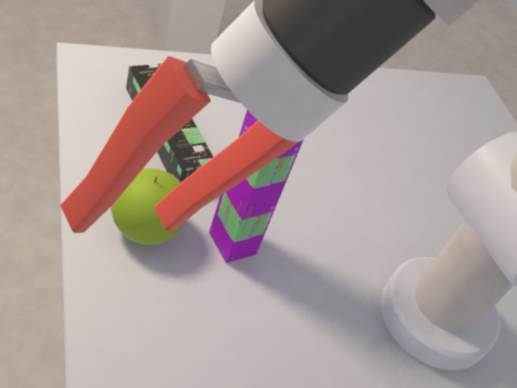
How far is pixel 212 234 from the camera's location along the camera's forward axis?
0.742 metres

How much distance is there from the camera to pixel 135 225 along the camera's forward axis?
26.33 inches

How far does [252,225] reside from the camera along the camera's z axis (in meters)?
0.692

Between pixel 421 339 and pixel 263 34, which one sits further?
pixel 421 339

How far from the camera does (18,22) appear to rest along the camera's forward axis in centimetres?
197.2

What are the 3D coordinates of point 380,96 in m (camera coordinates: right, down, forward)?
(0.192, -0.154, 1.024)

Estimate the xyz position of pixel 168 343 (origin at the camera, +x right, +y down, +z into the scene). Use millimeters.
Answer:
(-89, 149, 642)

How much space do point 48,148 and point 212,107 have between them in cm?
89.4

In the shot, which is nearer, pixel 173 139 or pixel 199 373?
pixel 199 373

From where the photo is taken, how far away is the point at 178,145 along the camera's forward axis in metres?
0.778

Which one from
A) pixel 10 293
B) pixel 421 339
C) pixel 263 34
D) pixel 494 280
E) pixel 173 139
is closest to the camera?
pixel 263 34

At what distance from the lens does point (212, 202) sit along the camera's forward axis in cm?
78.3

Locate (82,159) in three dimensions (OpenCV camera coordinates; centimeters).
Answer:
(-21.1, -4.1, 77.7)

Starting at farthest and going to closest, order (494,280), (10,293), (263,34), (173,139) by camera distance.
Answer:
(10,293) > (173,139) > (494,280) > (263,34)

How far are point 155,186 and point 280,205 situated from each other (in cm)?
19.2

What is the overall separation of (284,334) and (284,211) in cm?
17.4

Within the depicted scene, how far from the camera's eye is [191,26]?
195.9 centimetres

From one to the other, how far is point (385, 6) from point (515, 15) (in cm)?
291.1

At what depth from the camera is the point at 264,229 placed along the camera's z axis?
0.709m

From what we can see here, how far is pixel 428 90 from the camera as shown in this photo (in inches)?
42.19

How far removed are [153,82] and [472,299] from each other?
472 mm

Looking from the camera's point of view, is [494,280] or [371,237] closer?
[494,280]

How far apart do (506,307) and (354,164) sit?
0.270 m
